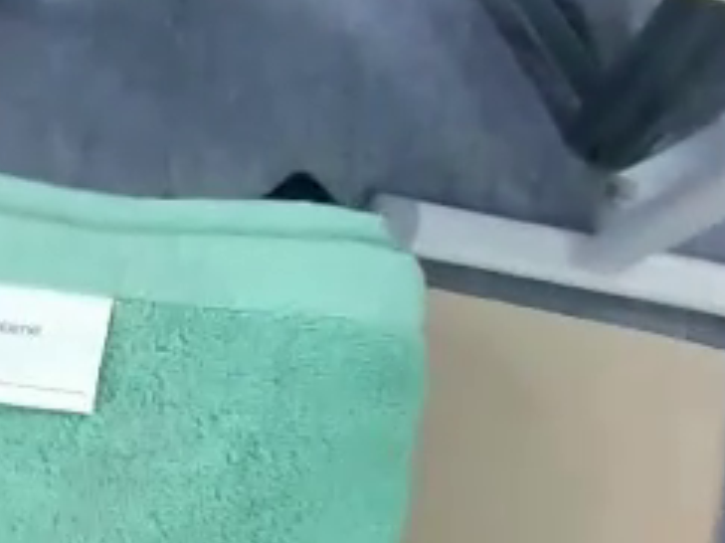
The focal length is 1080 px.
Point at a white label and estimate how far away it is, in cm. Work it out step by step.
Location: (43, 338)
Opposite edges: (29, 408), (44, 289)
Size in pixels = sqrt((44 - 29)^2 + (408 - 289)^2) = 120 px
True size ≈ 2.9 cm
Depth = focal length * true size / size in pixels = 1080 * 2.9 / 120 = 26.1 cm
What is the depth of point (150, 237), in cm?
26.3
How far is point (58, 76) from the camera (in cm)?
118.3
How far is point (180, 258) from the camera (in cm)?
26.2
